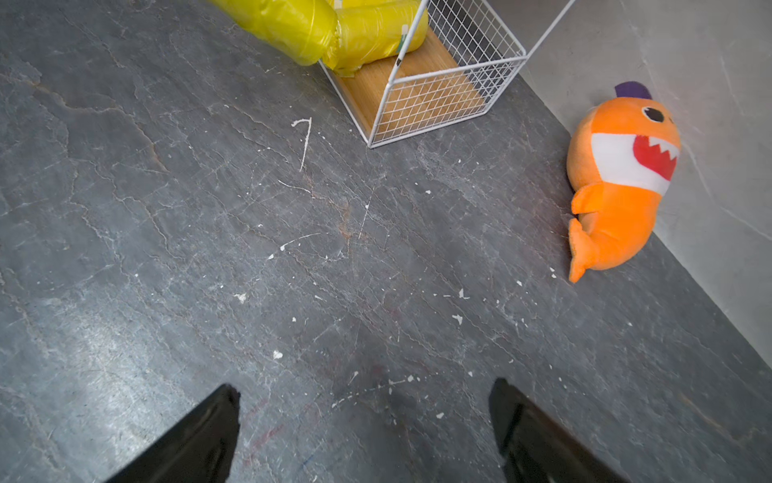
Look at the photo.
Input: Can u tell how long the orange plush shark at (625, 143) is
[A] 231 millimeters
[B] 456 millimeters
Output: A
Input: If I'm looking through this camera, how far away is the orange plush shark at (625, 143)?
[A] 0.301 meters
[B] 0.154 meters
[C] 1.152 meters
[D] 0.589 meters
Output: A
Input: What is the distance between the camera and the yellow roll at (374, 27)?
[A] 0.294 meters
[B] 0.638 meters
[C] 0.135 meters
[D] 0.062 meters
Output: A
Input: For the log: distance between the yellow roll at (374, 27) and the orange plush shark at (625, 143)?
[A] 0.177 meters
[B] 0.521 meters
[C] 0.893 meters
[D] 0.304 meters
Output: D
